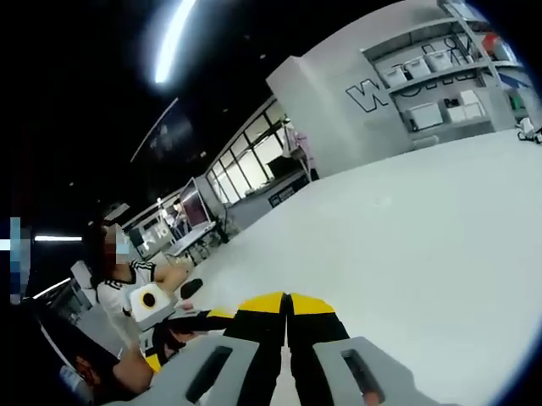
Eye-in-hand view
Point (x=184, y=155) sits seventy-two centimetres from the camera.
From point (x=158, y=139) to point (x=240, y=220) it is two hundred fifty-three centimetres.
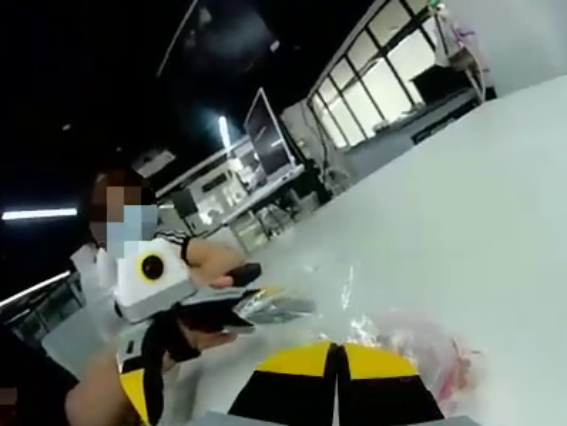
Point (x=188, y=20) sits seventy-eight centimetres from the camera.
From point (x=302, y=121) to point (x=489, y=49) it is four hundred thirteen centimetres.
